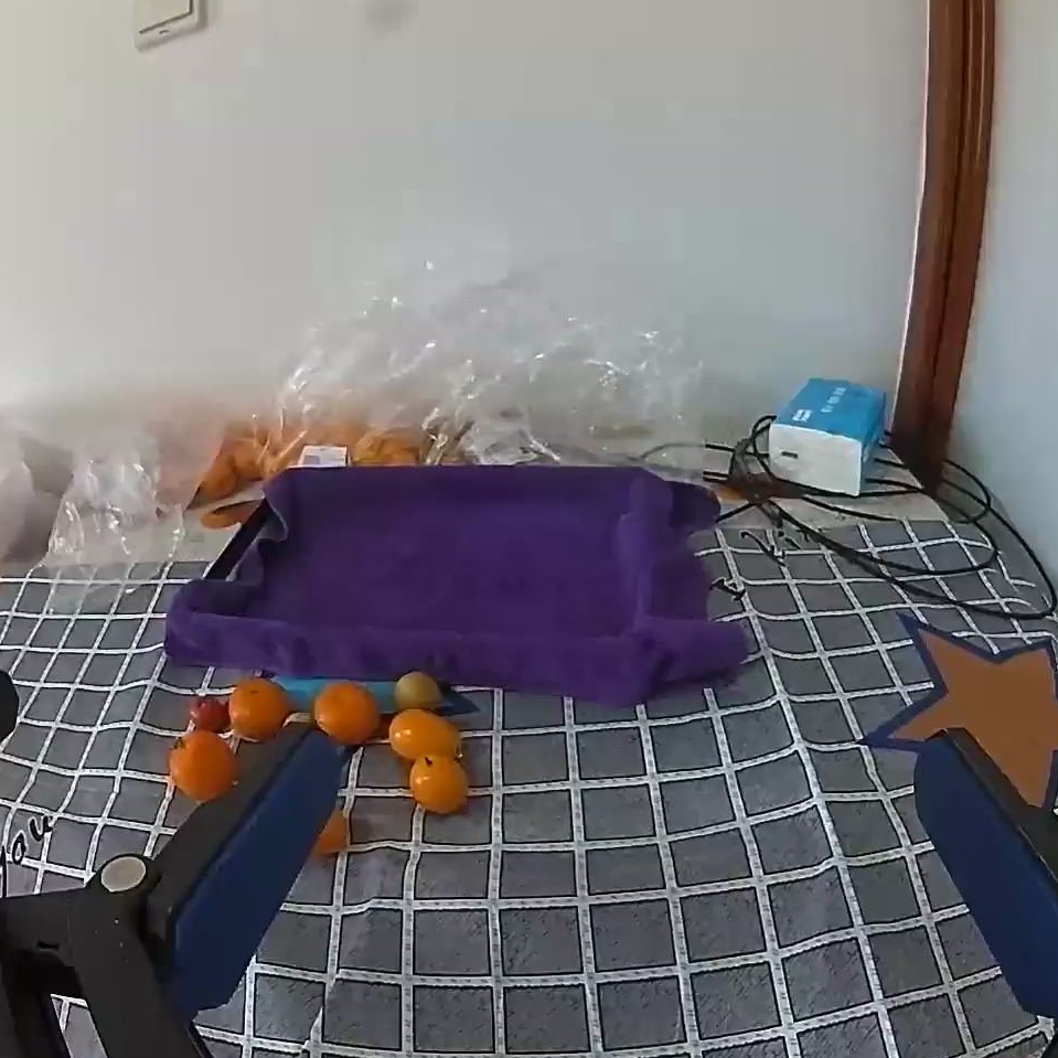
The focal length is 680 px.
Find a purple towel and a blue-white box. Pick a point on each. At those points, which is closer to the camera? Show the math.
Purple towel: pixel (517, 577), depth ≈ 49.6 cm
Blue-white box: pixel (824, 438), depth ≈ 58.2 cm
Compare the depths: 49.6 < 58.2
Answer: purple towel
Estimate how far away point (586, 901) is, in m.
0.289
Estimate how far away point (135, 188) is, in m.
0.509
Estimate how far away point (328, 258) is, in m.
0.598
